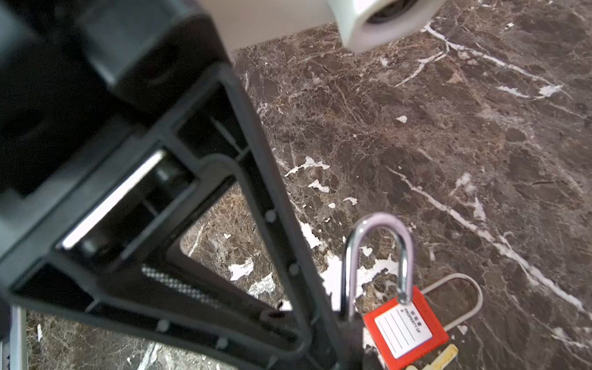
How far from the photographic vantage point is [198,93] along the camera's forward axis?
0.211 feet

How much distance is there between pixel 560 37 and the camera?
1.033 ft

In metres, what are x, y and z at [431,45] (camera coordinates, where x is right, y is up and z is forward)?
(0.159, 0.152, 0.347)

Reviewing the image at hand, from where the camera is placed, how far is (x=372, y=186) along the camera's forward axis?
0.277m

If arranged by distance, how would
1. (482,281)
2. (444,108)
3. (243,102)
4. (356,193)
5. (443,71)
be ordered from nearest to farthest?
(243,102)
(482,281)
(356,193)
(444,108)
(443,71)

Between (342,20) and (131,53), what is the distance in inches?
2.66

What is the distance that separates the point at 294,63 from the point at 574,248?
32.9cm

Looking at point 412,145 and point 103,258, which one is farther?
point 412,145

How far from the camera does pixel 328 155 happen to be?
30.3 cm

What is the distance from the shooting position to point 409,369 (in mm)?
200

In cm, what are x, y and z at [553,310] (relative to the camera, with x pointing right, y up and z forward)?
(18.6, -8.5, 20.1)

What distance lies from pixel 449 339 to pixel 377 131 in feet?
0.615

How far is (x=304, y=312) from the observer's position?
0.267ft

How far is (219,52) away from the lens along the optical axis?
0.063 metres

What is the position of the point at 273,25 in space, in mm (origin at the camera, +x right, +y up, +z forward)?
(-7, 47, 97)

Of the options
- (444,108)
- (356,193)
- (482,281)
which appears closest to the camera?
(482,281)

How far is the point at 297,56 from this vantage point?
384 mm

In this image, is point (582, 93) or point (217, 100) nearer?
point (217, 100)

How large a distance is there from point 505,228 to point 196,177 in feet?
0.845

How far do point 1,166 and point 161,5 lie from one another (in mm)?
41

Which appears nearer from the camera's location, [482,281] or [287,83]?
[482,281]

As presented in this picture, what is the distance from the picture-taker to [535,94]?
28.8cm

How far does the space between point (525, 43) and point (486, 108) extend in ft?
0.327
